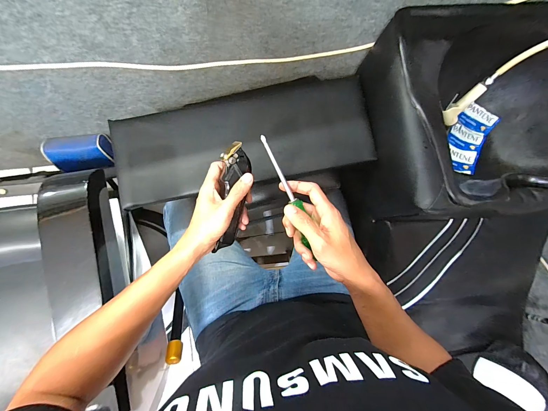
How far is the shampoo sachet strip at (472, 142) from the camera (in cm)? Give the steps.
Endpoints: (484, 108), (453, 171)
Actual size ≈ 18.6 cm
Size in pixels = √((484 − 453)² + (171 − 108)²) = 70 px
Focal length ≈ 260 px
Depth = focal length × actual size / size in pixels = 260 × 18.6 / 70 = 69.1 cm
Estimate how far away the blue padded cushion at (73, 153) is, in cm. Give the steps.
Endpoints: (42, 155), (112, 148)
Actual size ≈ 24.2 cm
Size in pixels = √((112 − 42)² + (155 − 148)²) = 70 px
Depth = focal length × actual size / size in pixels = 260 × 24.2 / 70 = 89.9 cm
